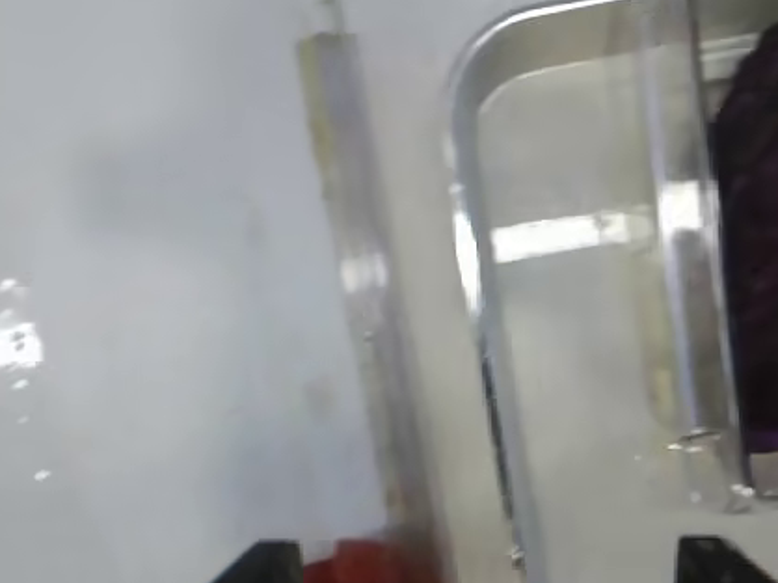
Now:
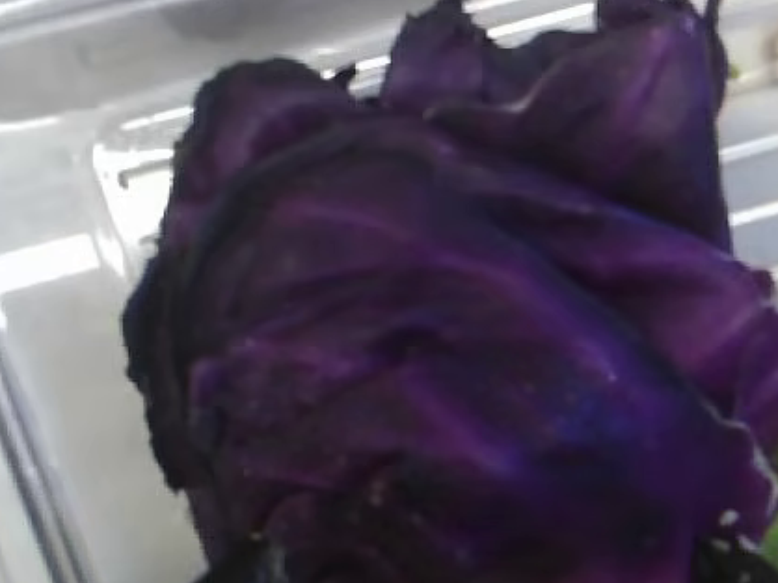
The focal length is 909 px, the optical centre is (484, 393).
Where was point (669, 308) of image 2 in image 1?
out of view
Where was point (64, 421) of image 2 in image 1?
[620, 223]
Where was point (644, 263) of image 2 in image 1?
out of view
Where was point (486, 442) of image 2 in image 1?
out of view
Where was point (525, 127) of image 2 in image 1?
out of view
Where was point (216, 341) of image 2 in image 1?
[756, 162]
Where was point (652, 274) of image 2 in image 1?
out of view
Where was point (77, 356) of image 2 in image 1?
[635, 186]
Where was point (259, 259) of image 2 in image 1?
out of view
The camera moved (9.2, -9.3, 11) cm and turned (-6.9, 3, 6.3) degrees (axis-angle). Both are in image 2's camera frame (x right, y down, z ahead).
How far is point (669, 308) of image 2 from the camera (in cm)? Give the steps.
In image 1: out of view, so can't triangulate
Depth by eye ≈ 13.4 cm
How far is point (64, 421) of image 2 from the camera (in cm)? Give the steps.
In image 1: (620, 223)
Lens distortion: small
Without the rotation = (620, 223) rotated by (6.9, -3, -6.3) degrees = (549, 96)
Disparity in x = 549 - 64 = 485 px
Pixels from centre = 549 - 484 = 65 px
Depth = (focal length × move right - pixels from centre × move ahead) / disparity = (909 × 9.2 - 65 × 11) / 485 = (8362.8 - 715) / 485 = 7647.8 / 485 = 15.8 cm
